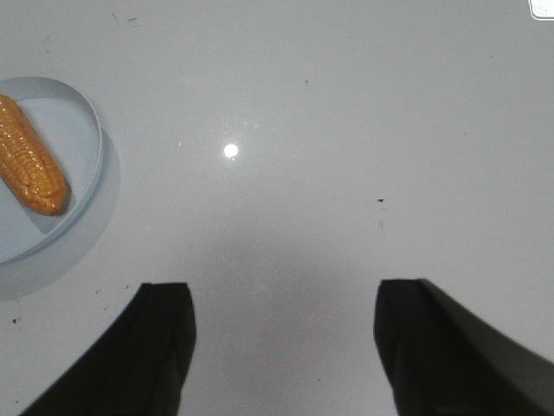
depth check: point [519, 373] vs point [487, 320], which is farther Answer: Point [487, 320]
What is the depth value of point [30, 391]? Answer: 30.3 cm
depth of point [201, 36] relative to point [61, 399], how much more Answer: 35.2 cm
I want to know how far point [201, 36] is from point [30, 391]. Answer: 33.5 cm
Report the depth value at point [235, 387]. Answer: 29.2 cm
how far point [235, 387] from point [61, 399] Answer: 23.9 cm
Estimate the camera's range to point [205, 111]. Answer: 38.8 cm
